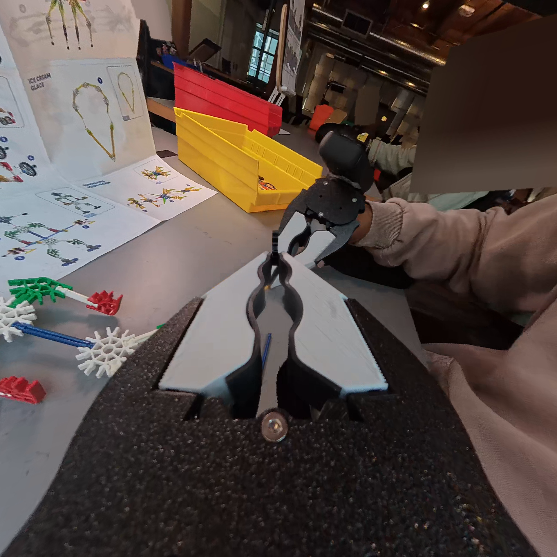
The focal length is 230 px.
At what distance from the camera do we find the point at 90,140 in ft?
1.170

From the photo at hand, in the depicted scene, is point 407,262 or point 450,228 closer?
point 450,228

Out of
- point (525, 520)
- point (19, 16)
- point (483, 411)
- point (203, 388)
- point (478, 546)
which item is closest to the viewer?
point (478, 546)

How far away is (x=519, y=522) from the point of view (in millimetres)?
160

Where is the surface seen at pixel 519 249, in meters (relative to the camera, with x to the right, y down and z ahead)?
(0.309, -0.037, 0.300)

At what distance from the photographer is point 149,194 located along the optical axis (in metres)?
0.397

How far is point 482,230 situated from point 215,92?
71.2cm

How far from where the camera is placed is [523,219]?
0.310 meters

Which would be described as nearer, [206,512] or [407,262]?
[206,512]

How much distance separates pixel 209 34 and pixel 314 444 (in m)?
6.741

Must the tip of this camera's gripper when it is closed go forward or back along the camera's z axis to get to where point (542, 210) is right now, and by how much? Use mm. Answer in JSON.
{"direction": "forward", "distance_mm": 144}

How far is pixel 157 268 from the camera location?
273 millimetres

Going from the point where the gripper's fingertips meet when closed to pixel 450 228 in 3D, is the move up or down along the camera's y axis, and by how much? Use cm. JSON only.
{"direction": "up", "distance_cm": 6.0}

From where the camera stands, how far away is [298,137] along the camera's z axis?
1.205 meters

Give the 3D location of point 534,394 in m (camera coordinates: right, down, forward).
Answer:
(0.213, 0.097, 0.195)

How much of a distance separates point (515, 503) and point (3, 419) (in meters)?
0.344

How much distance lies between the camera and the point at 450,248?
35.0 cm

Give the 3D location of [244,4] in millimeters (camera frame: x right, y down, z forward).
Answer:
(-699, -5717, 4876)

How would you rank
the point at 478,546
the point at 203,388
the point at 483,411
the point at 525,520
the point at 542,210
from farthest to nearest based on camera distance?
1. the point at 542,210
2. the point at 483,411
3. the point at 525,520
4. the point at 203,388
5. the point at 478,546

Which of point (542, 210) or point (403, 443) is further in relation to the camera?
point (542, 210)

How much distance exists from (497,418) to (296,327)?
0.792 ft

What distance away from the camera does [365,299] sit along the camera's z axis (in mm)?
366

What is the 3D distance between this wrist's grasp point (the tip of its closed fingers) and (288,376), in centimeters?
12.7

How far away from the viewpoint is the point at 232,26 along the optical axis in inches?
190.28

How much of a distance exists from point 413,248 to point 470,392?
202 millimetres

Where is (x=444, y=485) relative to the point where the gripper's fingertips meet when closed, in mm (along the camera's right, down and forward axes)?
(31, 53, -109)

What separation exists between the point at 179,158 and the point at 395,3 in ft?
21.511
